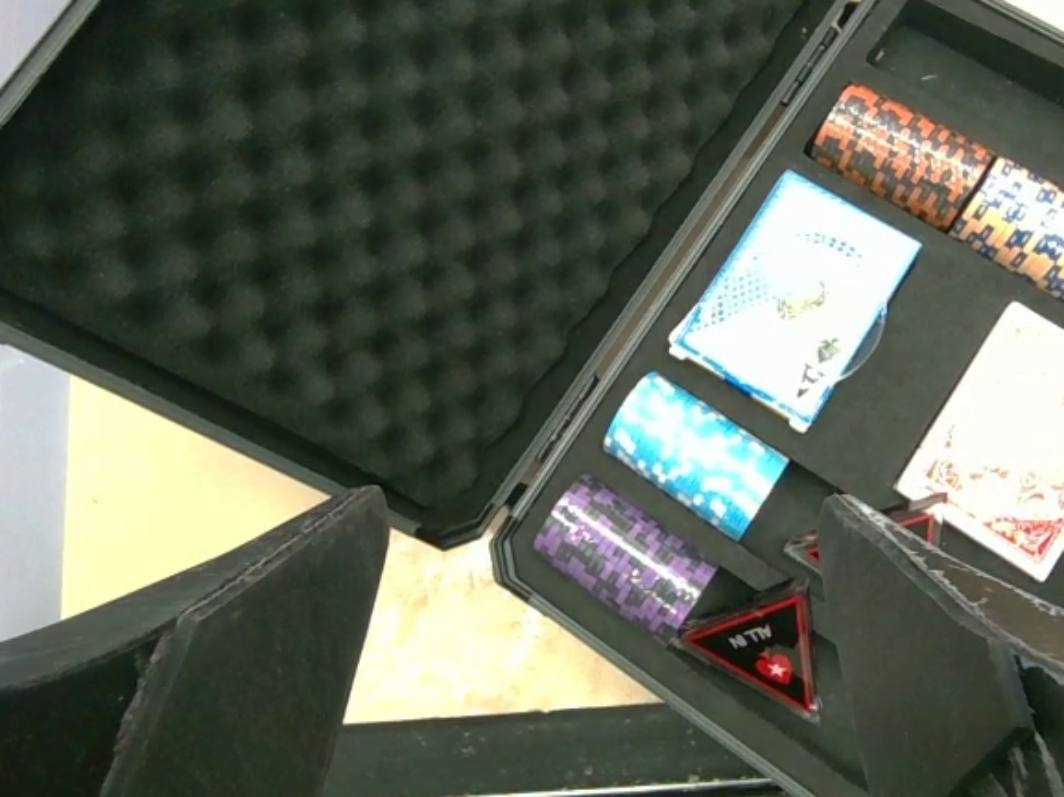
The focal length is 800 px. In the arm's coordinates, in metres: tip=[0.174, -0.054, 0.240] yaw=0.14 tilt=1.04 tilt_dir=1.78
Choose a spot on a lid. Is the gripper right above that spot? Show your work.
Lid: at (307, 202)
Where the gripper would land: (671, 522)
Gap right in the image ≈ -0.122 m
Gap up in the image ≈ 0.108 m
Image right, in the arm's axes = (cos(yaw), sin(yaw)) = (cos(0.14), sin(0.14)) = (0.990, 0.140)
Image up, in the arm's axes = (-sin(yaw), cos(yaw)) = (-0.140, 0.990)
Move = gap right × image right + gap up × image up = -0.122 × (0.990, 0.140) + 0.108 × (-0.140, 0.990) = (-0.136, 0.090) m
Target = tip + move = (0.174, -0.054) + (-0.136, 0.090) = (0.038, 0.036) m
Length of the move = √((-0.136)² + 0.090²) = 0.163 m
Lined up (within 0.02 m)? 0.163 ≥ 0.02, so no
